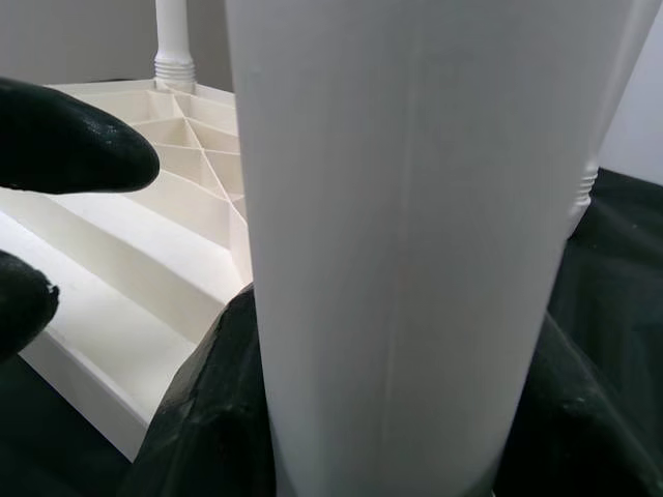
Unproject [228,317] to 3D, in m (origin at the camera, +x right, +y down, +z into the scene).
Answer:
(-0.017, 0.012, 0.067)

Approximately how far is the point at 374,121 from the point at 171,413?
4.6cm

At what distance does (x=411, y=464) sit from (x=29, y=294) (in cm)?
7.8

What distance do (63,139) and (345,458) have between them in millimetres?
107

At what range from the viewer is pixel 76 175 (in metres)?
0.116

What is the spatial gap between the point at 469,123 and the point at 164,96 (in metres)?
0.502

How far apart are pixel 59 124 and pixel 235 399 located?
0.094 meters

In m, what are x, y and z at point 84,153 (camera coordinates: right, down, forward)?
(-0.066, -0.024, 0.112)

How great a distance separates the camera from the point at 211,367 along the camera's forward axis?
60mm

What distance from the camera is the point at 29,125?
11.0cm

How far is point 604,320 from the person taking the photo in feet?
0.864

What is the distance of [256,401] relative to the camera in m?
0.057

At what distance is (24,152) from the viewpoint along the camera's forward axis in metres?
0.113

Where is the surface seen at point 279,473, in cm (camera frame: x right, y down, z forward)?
(-0.8, 3.4, 6.2)

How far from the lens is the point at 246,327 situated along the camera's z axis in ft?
0.215

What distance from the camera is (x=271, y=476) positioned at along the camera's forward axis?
0.061m

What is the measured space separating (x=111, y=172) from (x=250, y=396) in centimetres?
8.5

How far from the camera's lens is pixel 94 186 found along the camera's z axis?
4.65 inches
